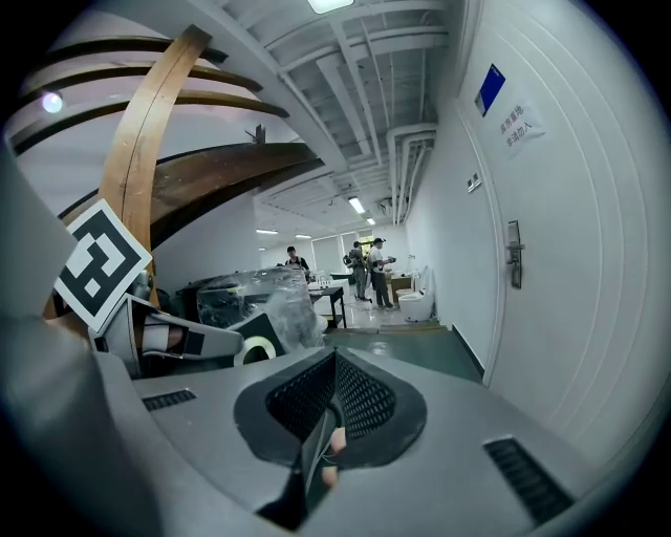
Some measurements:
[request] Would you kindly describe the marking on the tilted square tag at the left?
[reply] It has a blocky black-and-white pattern, like a fiducial marker.
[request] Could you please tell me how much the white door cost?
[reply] The photo can't show that.
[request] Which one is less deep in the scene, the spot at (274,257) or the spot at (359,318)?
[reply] The spot at (359,318)
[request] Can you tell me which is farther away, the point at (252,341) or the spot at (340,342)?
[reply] The spot at (340,342)
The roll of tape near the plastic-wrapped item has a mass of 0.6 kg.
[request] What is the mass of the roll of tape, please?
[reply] 0.6 kg
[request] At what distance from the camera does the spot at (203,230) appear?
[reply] 150 cm
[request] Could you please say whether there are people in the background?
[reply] Yes, some people are standing in the background.
